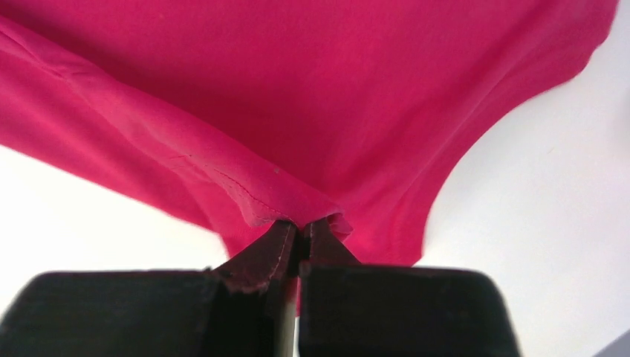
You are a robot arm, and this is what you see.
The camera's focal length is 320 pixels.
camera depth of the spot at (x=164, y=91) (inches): 7.2
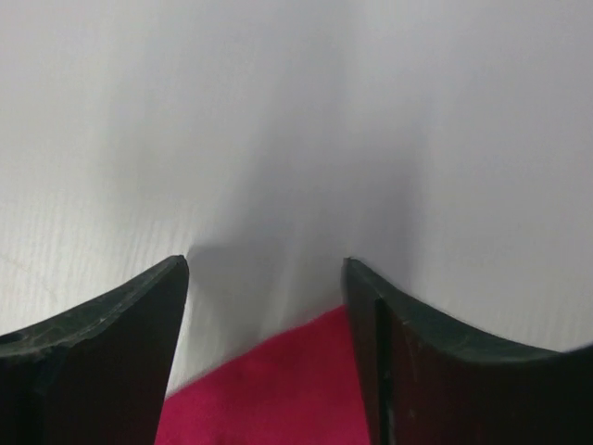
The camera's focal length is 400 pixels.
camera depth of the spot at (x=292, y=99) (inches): 6.0
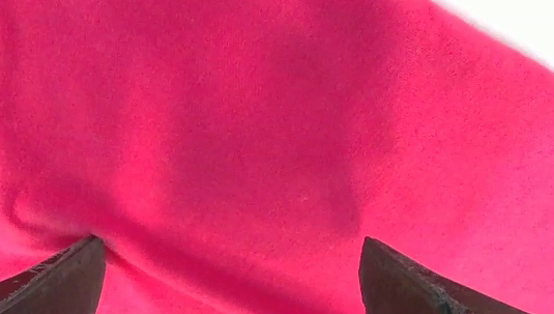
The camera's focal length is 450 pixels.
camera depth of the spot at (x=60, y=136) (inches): 5.1
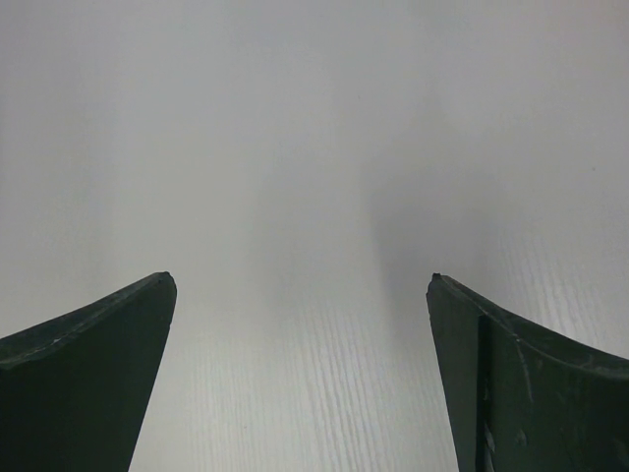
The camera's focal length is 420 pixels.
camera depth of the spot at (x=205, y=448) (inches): 11.1
